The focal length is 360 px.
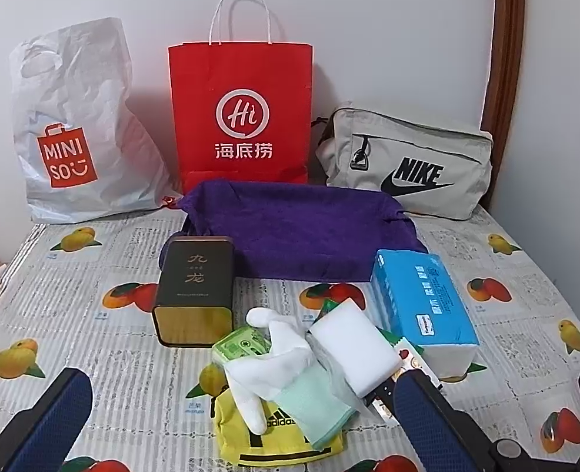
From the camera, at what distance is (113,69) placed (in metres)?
0.43

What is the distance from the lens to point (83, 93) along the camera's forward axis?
42.2 cm

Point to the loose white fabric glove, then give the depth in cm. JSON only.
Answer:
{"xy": [270, 365], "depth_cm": 27.7}

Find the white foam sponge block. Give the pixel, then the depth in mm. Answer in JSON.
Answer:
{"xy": [359, 351], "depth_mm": 307}

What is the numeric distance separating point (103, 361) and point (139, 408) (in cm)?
7.6

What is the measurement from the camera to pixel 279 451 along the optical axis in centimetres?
25.8

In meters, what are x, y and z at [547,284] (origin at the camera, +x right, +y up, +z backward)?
(0.455, -0.070, -0.509)

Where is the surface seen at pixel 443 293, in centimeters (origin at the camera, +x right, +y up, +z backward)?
(17.4, -6.1, -37.7)

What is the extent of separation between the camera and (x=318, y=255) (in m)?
0.45

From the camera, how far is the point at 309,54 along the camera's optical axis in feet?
1.73

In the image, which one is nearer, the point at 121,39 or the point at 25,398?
the point at 25,398

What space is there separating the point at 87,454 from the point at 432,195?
2.128ft

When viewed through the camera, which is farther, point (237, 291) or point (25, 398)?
point (237, 291)

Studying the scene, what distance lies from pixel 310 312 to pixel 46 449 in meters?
0.37

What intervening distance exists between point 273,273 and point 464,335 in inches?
9.68

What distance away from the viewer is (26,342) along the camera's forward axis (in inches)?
12.80

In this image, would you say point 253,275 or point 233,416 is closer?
point 233,416

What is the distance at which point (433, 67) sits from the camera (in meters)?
0.71

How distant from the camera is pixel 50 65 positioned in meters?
0.37
